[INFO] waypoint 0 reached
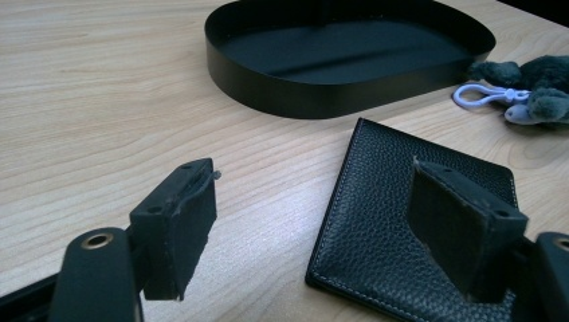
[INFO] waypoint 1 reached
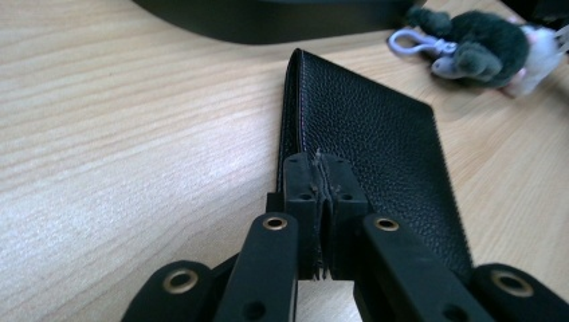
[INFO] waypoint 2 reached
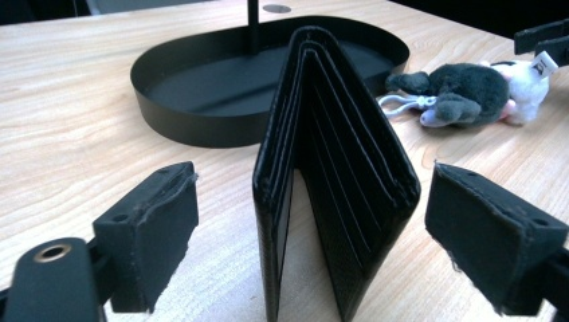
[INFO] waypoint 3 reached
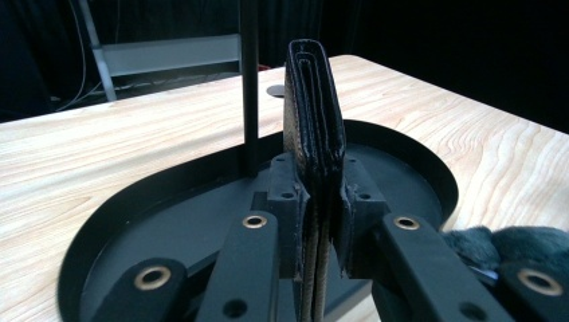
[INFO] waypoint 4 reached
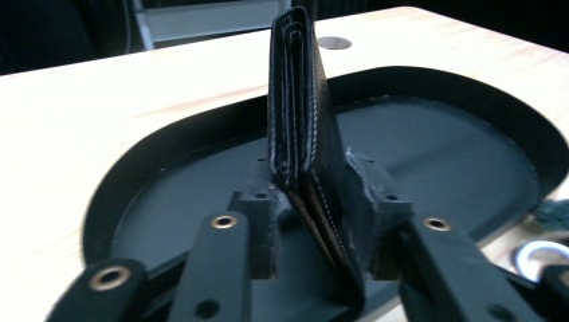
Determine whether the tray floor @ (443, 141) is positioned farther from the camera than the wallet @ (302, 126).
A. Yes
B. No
A
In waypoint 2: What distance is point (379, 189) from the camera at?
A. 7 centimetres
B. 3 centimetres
A
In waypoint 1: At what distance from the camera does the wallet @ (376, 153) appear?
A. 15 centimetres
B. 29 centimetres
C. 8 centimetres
A
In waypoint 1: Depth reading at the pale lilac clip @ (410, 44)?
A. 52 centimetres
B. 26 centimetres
B
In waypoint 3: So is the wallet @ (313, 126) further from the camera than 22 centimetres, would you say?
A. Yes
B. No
B
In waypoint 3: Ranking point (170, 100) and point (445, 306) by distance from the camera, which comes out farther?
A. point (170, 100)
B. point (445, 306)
A
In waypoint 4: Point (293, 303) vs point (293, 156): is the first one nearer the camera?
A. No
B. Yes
A
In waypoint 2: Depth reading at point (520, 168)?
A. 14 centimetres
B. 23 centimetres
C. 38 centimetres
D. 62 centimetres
B
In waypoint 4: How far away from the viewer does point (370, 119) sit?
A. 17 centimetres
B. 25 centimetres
B
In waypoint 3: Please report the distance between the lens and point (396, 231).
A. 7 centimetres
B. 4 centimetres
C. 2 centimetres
A
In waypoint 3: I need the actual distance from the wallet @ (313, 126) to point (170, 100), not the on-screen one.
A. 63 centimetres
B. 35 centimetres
B
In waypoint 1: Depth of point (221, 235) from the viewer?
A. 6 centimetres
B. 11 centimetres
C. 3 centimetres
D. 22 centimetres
B
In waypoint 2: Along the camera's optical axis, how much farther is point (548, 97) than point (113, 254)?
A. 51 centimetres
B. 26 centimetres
B
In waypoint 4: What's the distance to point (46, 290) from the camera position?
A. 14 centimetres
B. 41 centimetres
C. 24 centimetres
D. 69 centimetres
A
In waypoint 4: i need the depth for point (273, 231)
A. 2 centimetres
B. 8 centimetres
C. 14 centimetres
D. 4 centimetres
B
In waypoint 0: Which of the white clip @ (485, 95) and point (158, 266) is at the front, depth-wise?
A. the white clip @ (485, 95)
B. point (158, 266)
B
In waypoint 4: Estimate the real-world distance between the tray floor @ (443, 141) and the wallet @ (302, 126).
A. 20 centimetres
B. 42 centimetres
A
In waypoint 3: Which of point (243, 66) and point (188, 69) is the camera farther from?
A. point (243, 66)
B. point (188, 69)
B
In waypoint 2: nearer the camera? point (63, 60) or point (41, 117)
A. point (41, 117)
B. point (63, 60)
A
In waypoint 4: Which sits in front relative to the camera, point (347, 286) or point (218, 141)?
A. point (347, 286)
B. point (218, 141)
A
